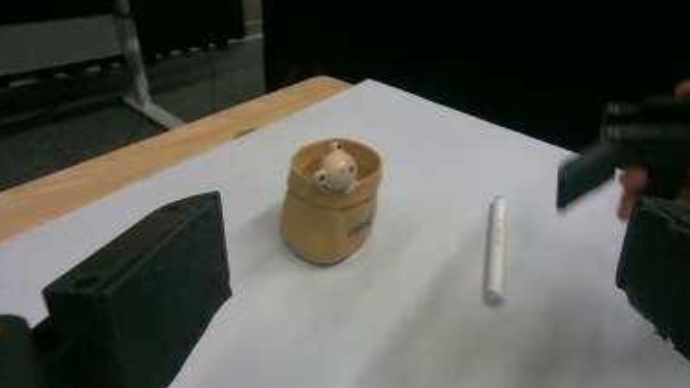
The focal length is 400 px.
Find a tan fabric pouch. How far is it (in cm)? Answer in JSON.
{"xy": [326, 225], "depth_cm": 30.7}
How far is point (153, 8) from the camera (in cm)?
201.0
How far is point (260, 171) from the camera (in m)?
0.426
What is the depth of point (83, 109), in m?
1.663
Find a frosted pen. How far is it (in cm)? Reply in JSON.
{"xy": [494, 251], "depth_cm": 36.1}
